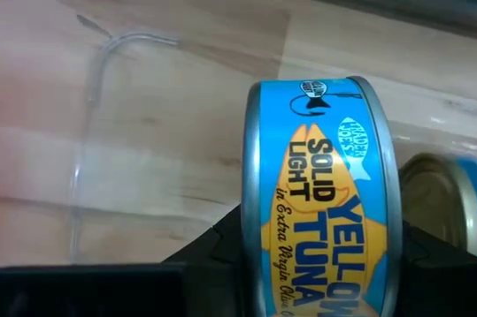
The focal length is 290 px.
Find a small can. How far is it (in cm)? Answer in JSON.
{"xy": [322, 215], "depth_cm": 6.3}
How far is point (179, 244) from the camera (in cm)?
16.2
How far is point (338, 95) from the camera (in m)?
0.07
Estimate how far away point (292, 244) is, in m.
0.06
